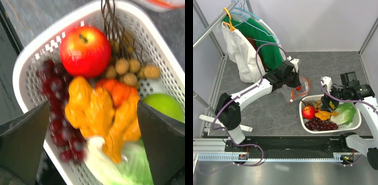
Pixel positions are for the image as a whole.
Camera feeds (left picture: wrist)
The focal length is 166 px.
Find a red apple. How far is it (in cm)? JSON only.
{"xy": [85, 51], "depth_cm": 23.0}
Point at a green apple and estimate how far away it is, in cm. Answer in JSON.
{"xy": [165, 105], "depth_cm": 25.7}
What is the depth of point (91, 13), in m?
0.243
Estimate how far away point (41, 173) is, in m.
0.343
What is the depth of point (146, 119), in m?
0.123
